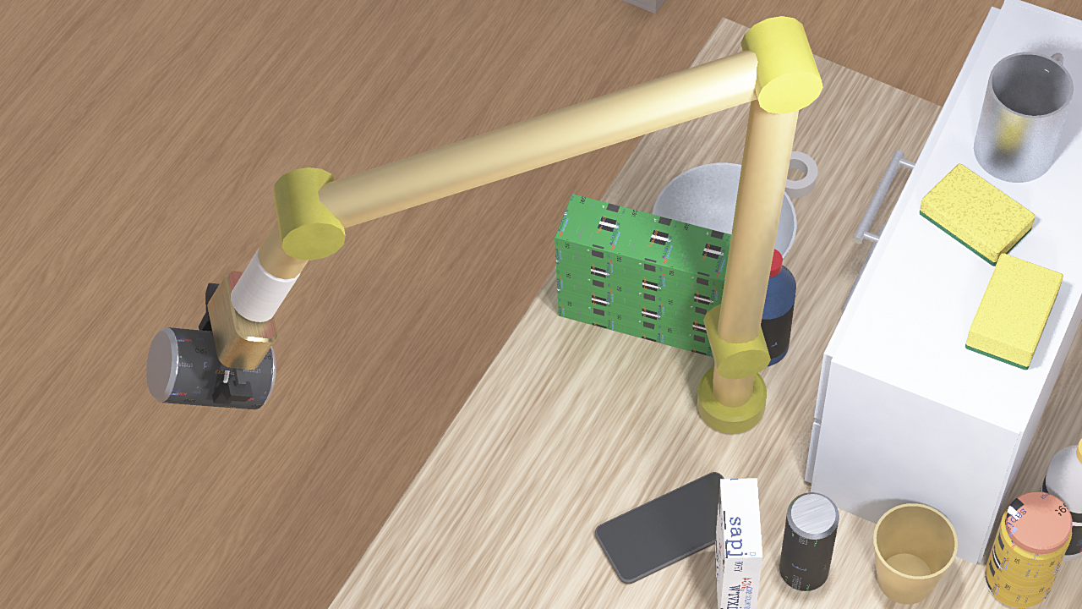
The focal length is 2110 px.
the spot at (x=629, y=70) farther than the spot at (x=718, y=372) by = 1.46m.
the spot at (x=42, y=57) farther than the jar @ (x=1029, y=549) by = 1.64m.
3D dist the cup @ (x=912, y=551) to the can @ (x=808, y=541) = 0.17m.
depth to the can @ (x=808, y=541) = 2.14m.
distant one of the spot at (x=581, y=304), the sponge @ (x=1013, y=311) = The spot at (x=581, y=304).
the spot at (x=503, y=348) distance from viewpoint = 2.42m.
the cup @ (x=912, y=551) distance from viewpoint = 2.25m.
